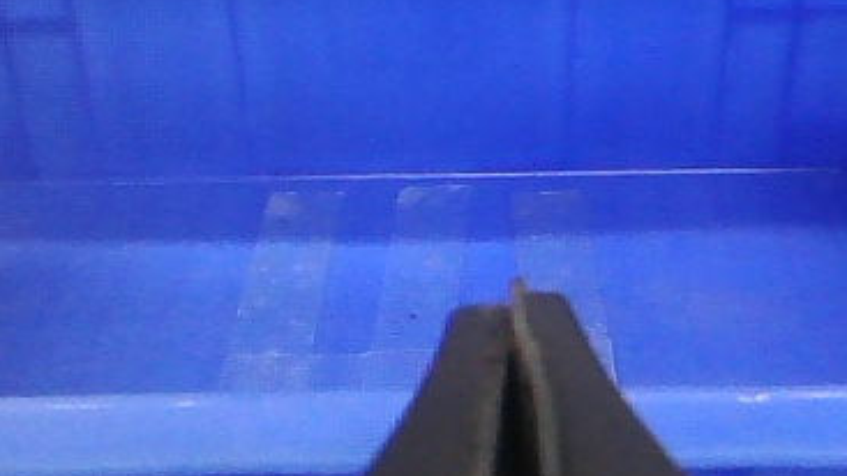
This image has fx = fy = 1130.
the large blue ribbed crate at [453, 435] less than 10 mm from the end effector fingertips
Nope
